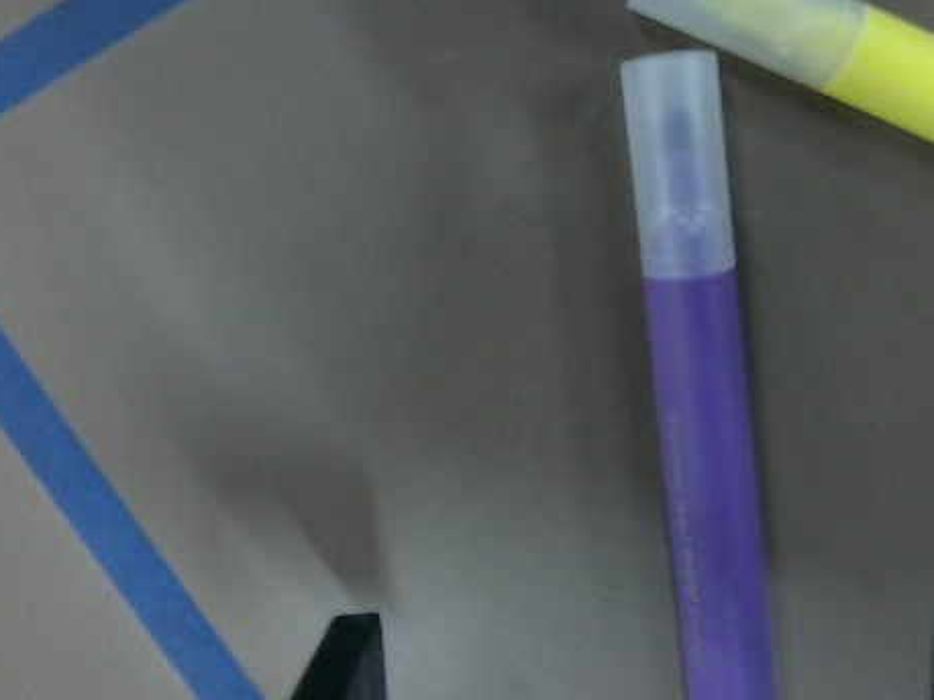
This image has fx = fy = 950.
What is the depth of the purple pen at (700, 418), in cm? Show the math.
Real span ≈ 1.6 cm
Edges: (657, 423), (748, 414)
Apparent span = √((748 − 657)² + (423 − 414)²) = 91 px
Depth = focal length × real span / apparent span = 950 × 1.6 / 91 = 16.7 cm
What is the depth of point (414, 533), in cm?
16.7
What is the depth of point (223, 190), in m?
0.16
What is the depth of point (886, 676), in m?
0.18
